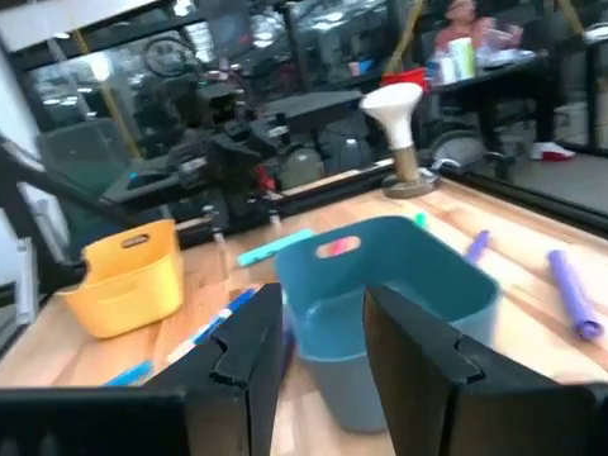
**Which side of the purple marker at [588, 328] do I put my fingers on to slide it closer to the gripper, right or left, in the camera view? Format: JSON**
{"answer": "right"}

**From the wrist camera's view, which side of the purple marker at [588, 328] faces away from the gripper: left or right? Format: JSON**
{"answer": "right"}

